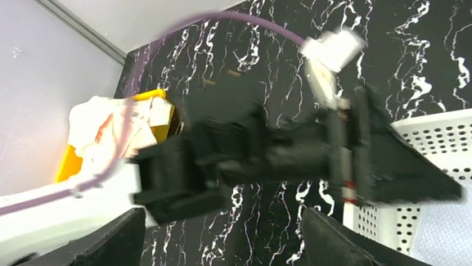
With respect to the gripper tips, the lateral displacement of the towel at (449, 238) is 0.28 m right.
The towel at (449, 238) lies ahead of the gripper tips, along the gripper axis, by 0.11 m.
